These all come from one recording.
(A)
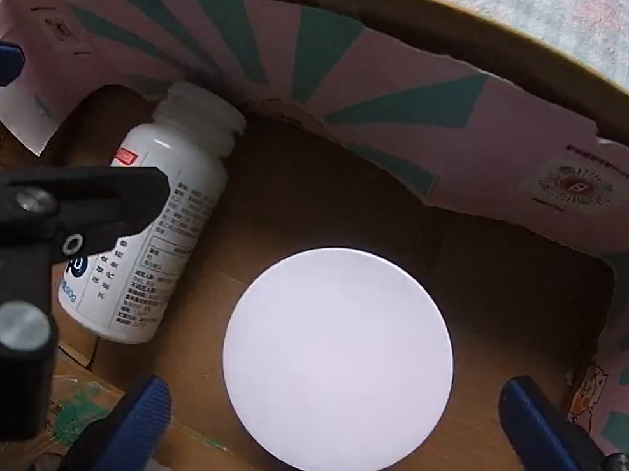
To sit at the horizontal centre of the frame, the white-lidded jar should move right.
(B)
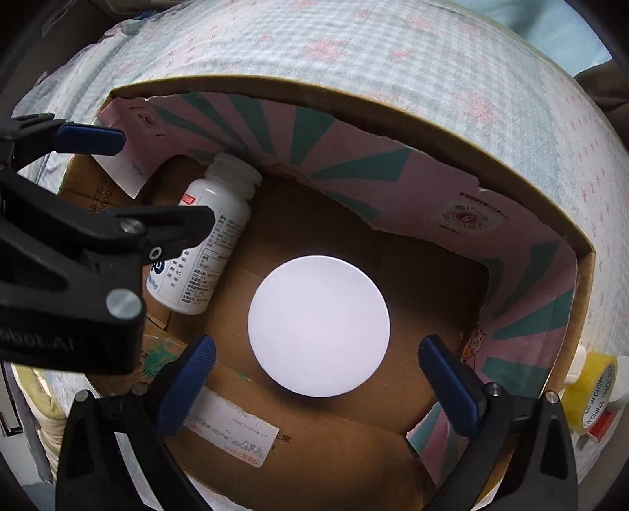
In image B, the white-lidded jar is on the left.
